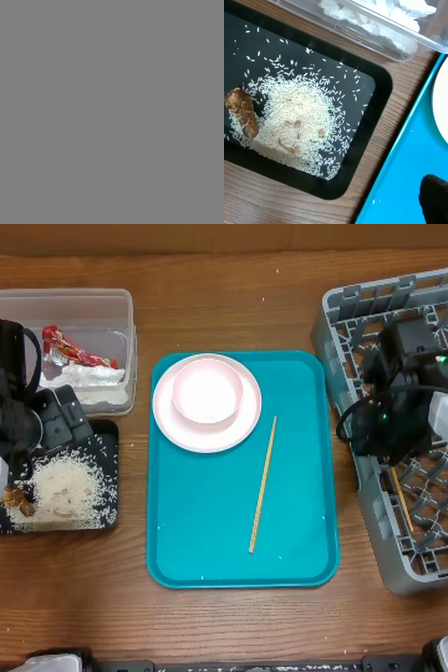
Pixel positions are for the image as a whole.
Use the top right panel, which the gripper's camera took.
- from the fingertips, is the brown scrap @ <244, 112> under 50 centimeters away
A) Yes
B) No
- A
